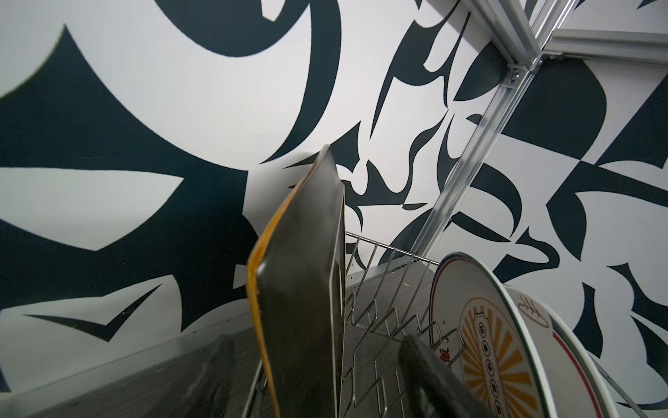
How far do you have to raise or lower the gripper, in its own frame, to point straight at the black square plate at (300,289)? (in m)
up by 0.020 meters
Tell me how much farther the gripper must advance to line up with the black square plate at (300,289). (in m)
0.008 meters
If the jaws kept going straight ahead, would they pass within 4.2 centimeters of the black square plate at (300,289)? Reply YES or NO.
YES
